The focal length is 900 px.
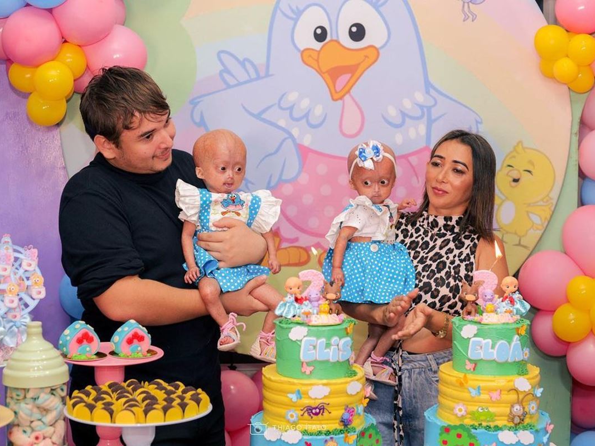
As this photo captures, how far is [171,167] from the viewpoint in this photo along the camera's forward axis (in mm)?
3524

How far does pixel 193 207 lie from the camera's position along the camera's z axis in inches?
133

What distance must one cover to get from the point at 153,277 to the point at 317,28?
61.9 inches

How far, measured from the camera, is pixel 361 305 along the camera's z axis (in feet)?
12.1

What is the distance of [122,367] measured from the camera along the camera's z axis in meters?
2.94

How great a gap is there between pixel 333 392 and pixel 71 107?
1964 mm

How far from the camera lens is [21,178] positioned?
4049mm

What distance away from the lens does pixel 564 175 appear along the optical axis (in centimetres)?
423

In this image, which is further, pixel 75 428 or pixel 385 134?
pixel 385 134

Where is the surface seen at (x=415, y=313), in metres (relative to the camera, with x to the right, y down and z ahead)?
(0.44, 0.34, 3.39)

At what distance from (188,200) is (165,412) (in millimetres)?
988

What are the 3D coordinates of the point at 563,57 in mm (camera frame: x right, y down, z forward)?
(1209, -752, 4111)

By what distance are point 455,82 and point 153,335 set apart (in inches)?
75.6

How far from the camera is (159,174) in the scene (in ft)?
11.1

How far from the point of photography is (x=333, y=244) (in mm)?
3779

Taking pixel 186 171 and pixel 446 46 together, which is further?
pixel 446 46

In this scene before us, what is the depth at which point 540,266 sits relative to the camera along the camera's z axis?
4.00 metres

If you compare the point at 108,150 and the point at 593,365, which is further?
the point at 593,365

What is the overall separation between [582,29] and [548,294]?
120cm

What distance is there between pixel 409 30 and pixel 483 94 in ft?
1.50

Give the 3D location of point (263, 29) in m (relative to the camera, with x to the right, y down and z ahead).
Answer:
(-0.16, -0.89, 4.17)
